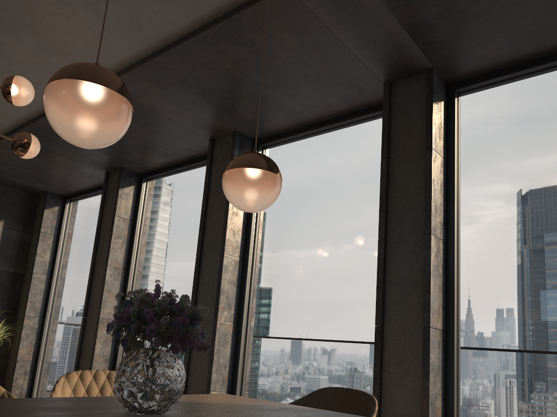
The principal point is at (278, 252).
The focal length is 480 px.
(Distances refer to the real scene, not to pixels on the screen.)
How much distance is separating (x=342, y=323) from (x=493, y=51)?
7.09ft

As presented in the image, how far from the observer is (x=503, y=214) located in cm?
313

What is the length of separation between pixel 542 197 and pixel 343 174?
5.04 feet

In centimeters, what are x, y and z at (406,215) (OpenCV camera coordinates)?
(87, -25, 327)

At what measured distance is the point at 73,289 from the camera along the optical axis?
651cm

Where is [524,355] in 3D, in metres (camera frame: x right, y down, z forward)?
(1.48, 0.62, 2.89)

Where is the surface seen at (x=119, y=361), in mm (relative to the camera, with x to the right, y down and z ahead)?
(-1815, 1245, 5481)

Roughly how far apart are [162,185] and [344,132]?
98.2 inches

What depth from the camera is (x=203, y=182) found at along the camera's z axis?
17.0 ft

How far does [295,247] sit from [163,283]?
1.81 meters

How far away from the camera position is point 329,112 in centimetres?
408

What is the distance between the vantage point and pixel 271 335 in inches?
164

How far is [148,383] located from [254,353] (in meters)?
2.90

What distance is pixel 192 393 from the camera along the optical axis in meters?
4.24

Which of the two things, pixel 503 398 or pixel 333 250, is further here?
pixel 333 250

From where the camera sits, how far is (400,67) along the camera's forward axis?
11.1ft

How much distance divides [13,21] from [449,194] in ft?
10.6

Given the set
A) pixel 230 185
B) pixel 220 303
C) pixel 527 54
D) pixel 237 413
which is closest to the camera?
pixel 237 413

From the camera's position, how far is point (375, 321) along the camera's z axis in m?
3.23

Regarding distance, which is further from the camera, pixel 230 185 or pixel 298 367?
pixel 298 367

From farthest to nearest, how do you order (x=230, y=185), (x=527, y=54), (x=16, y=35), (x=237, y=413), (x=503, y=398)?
(x=16, y=35) → (x=527, y=54) → (x=503, y=398) → (x=230, y=185) → (x=237, y=413)

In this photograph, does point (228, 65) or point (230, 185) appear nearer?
point (230, 185)

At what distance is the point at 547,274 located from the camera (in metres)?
2.90
